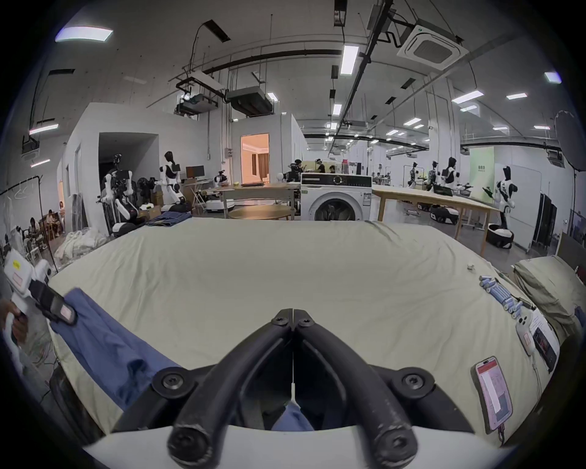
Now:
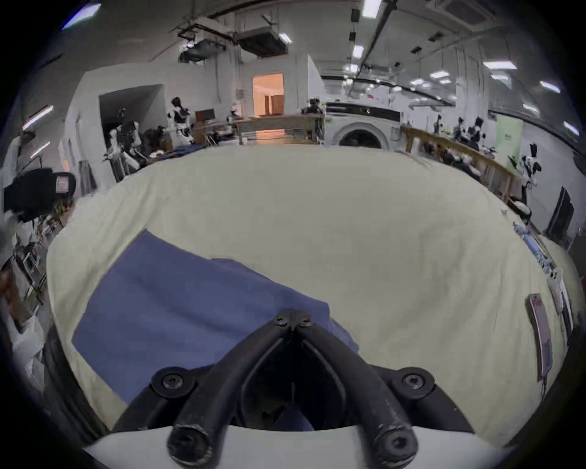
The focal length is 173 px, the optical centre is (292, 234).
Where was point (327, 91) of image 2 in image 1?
[310, 149]
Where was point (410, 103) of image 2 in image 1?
[387, 153]
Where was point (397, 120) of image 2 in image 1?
[369, 185]
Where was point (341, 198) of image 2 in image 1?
[294, 301]
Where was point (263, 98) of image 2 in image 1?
[250, 156]
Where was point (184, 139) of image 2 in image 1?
[174, 195]
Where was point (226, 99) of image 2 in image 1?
[215, 156]
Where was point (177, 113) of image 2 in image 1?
[168, 167]
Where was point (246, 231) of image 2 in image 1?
[218, 334]
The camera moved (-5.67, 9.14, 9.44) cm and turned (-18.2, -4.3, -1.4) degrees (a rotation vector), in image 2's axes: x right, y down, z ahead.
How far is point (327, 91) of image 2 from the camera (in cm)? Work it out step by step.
Same point in image 1: (310, 149)
Lens distortion: too large to triangulate
Estimated depth ≈ 559.4 cm
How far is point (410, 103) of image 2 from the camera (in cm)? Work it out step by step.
Same point in image 1: (387, 153)
Lens distortion: too large to triangulate
Estimated depth ≈ 451.0 cm
